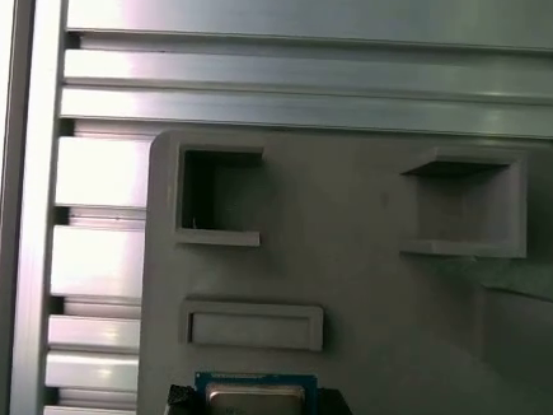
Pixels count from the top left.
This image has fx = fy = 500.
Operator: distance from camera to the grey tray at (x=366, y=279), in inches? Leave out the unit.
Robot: 8.6
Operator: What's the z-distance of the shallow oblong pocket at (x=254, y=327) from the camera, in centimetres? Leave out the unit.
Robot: 20.4
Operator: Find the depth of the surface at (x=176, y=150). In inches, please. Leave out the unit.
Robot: 6.9
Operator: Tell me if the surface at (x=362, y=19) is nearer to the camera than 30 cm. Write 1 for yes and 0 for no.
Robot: 1
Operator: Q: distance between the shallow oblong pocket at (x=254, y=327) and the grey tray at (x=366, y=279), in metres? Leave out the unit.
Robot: 0.052
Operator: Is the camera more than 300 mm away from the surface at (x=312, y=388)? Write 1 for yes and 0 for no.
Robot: 0
